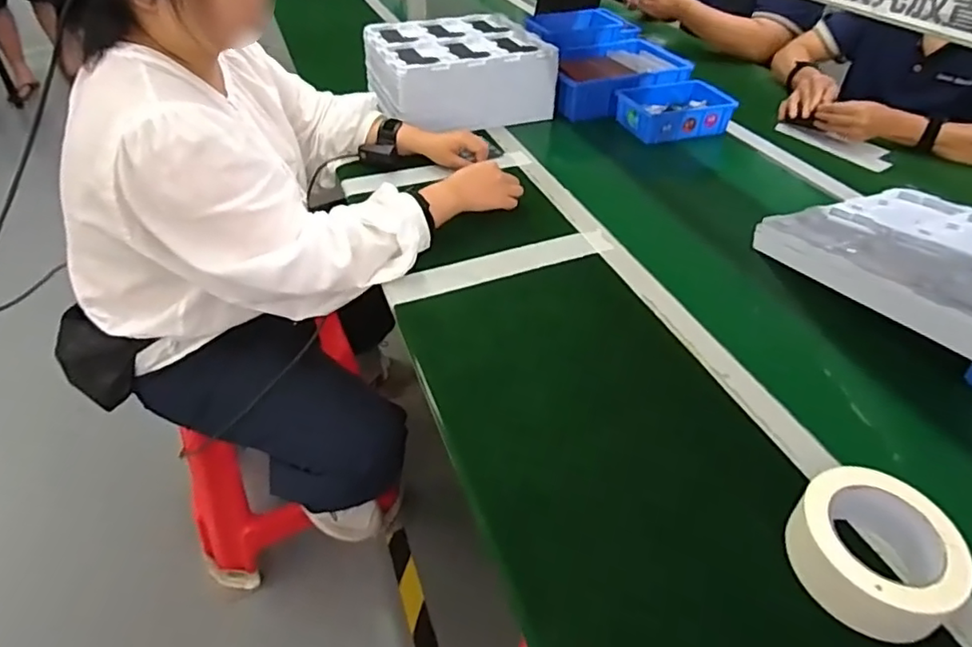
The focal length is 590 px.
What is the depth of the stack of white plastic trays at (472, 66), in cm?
116.8
